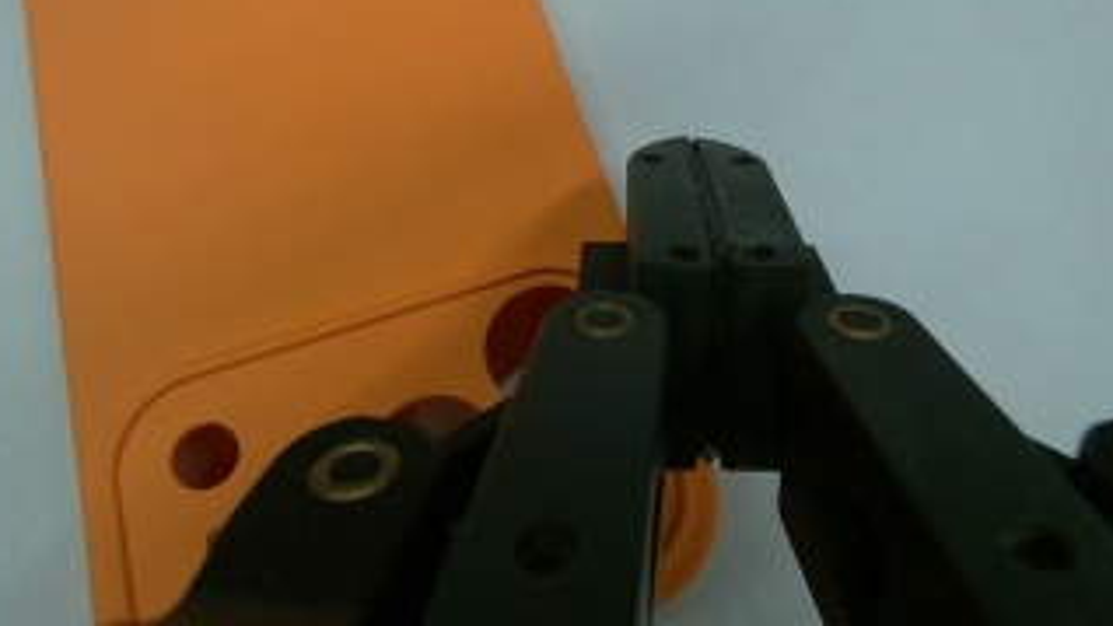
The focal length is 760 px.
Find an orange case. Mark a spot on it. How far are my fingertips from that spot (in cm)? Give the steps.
Where the fingertips would meet: at (708, 220), depth: about 11.2 cm
Orange case: at (323, 166), depth: about 10.2 cm
Ahead = object depth - fingertip depth = 10.2 - 11.2 = -1.0 cm
Right of the fingertips: about -5.3 cm
Down from the fingertips: about -0.7 cm
Straight-line distance = sqrt(ahead^2 + right^2 + down^2) = sqrt((-1.0)^2 + (-5.3)^2 + (-0.7)^2) = 5.4 cm
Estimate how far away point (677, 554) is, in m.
0.096
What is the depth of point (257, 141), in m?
0.103
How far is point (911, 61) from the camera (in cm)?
14.4
